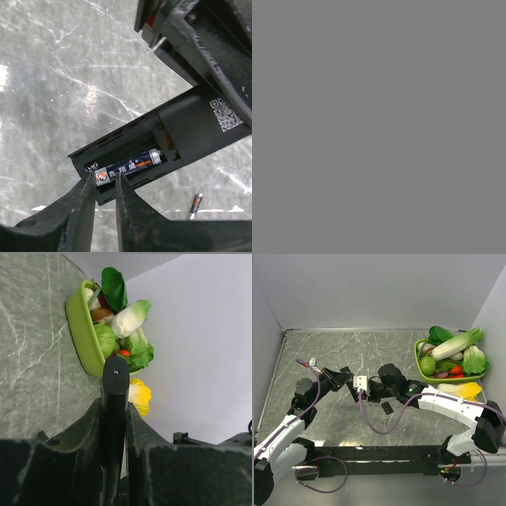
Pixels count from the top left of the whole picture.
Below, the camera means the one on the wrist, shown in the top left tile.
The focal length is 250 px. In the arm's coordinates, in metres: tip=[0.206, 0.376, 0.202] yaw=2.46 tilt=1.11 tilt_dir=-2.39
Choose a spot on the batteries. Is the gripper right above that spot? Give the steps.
Batteries: pixel (129, 167)
Spot straight below the gripper: (105, 179)
Error right in the image: about 0.011 m
Error up in the image: about 0.005 m
Image right, in the arm's axes = (cos(yaw), sin(yaw)) = (cos(2.46), sin(2.46)) = (-0.777, 0.630)
Image up, in the arm's axes = (-sin(yaw), cos(yaw)) = (-0.630, -0.777)
Move = error right * image right + error up * image up = 0.011 * (-0.777, 0.630) + 0.005 * (-0.630, -0.777) = (-0.012, 0.003) m
Target = tip + move = (0.206, 0.376) + (-0.012, 0.003) = (0.194, 0.379) m
Distance to move = sqrt((-0.012)^2 + 0.003^2) = 0.012 m
Lined up (within 0.02 m)? 0.012 < 0.02, so yes
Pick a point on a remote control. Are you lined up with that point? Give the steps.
Remote control: pixel (203, 122)
Spot straight below the gripper: (105, 179)
Error right in the image: about 0.046 m
Error up in the image: about 0.029 m
Image right, in the arm's axes = (cos(yaw), sin(yaw)) = (cos(2.46), sin(2.46)) = (-0.777, 0.630)
Image up, in the arm's axes = (-sin(yaw), cos(yaw)) = (-0.630, -0.777)
Move = error right * image right + error up * image up = 0.046 * (-0.777, 0.630) + 0.029 * (-0.630, -0.777) = (-0.054, 0.006) m
Target = tip + move = (0.206, 0.376) + (-0.054, 0.006) = (0.152, 0.382) m
Distance to move = sqrt((-0.054)^2 + 0.006^2) = 0.054 m
Lined up (within 0.02 m)? 0.054 >= 0.02, so no
